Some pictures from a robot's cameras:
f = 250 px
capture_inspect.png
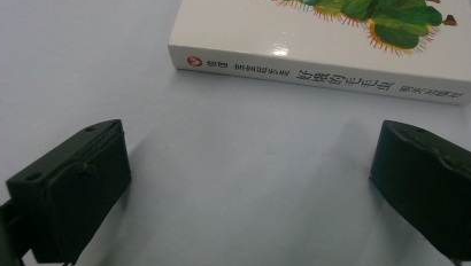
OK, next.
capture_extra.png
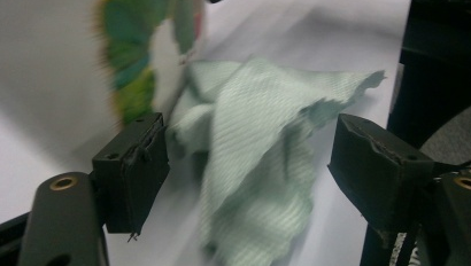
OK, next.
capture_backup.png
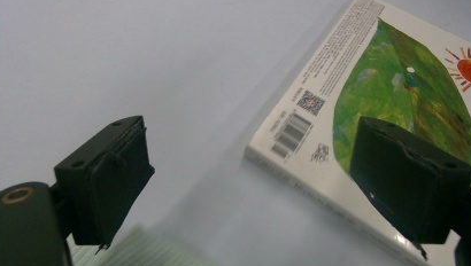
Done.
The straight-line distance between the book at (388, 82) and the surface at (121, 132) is 0.175 metres.
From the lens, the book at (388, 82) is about 0.174 metres away.
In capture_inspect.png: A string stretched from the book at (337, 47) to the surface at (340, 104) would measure 0.024 metres.
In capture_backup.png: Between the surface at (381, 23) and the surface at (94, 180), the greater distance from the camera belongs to the surface at (381, 23).
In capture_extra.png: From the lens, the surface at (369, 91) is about 0.211 metres away.
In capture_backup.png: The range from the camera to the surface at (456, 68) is 0.185 metres.
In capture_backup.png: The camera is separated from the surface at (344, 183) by 0.140 metres.
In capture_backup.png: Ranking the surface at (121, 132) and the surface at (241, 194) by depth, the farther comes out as the surface at (241, 194).
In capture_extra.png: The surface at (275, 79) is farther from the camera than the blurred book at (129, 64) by 0.022 metres.
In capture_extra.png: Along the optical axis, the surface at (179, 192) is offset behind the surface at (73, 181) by 0.083 metres.
